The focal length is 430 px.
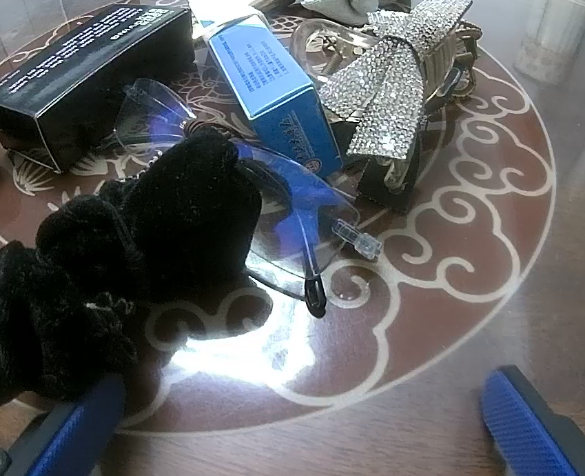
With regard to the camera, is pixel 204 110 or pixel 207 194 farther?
pixel 204 110

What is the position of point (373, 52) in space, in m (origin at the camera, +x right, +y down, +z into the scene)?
(0.028, -0.066, 0.140)

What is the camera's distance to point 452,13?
14.8cm

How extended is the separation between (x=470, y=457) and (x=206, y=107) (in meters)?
0.180

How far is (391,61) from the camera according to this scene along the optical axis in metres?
0.138

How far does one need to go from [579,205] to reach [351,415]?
139mm

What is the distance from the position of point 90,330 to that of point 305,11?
24.8 cm

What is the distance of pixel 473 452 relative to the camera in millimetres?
104

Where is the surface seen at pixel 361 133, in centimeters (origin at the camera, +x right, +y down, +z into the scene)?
(2.2, -3.4, 13.4)

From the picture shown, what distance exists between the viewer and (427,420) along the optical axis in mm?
112

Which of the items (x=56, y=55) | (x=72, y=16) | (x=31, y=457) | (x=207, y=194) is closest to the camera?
(x=31, y=457)

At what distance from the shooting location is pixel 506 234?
15.2 cm

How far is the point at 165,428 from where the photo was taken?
0.366 ft

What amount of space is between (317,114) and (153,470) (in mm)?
120

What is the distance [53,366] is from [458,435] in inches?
4.36

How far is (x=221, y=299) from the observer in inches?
5.43

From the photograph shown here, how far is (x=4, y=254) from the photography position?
0.298 ft

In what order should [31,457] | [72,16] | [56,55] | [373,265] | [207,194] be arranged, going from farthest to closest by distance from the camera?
[72,16] > [56,55] > [373,265] > [207,194] > [31,457]

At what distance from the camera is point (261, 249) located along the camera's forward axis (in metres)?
0.144

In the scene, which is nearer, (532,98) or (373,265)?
(373,265)

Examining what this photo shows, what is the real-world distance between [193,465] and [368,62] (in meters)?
0.140

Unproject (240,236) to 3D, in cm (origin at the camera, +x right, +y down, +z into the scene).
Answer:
(-1.6, 0.0, 12.9)
